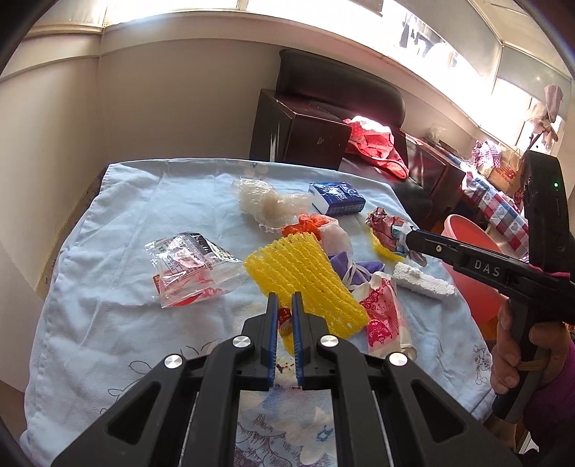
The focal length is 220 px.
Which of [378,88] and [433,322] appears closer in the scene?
[433,322]

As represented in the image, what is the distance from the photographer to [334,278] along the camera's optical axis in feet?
0.475

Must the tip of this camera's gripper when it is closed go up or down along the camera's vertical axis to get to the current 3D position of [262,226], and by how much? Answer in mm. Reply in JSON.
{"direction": "up", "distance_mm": 54}

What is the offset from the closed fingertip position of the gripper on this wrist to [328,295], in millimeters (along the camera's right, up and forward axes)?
(27, 2, 5)

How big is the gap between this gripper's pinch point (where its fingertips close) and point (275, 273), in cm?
1.8

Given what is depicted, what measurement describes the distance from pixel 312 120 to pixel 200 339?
1.899 ft

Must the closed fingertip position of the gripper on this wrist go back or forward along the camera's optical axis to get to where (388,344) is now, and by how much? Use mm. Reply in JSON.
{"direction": "forward", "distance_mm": 25}

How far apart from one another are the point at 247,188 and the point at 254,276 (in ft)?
0.497

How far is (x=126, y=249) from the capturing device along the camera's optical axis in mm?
194

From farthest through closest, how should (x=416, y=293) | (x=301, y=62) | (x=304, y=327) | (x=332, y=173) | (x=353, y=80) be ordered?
(x=353, y=80)
(x=301, y=62)
(x=332, y=173)
(x=416, y=293)
(x=304, y=327)

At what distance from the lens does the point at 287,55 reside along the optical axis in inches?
31.68

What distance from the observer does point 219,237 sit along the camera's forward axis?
0.782ft

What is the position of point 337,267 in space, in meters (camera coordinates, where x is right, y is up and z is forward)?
(0.051, -0.022, 0.210)

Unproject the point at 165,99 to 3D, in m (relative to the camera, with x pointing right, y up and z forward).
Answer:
(-0.635, 0.767, 0.864)

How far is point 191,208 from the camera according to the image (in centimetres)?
26.2

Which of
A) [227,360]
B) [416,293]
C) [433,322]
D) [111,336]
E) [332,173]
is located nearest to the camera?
[227,360]

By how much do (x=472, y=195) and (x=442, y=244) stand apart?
161.9cm

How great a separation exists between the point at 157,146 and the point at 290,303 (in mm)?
1348

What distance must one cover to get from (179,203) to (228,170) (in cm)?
10.5

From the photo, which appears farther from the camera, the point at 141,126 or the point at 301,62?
the point at 141,126

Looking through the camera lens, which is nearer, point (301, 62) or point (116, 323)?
point (116, 323)

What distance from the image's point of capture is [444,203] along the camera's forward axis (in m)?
0.890

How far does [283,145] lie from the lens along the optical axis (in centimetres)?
59.8

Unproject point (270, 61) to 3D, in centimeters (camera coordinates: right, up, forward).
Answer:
(-8.0, 96.4, 87.2)

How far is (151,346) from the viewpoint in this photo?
13.6 cm

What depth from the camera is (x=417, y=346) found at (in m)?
0.183

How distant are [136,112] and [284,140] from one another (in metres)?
0.950
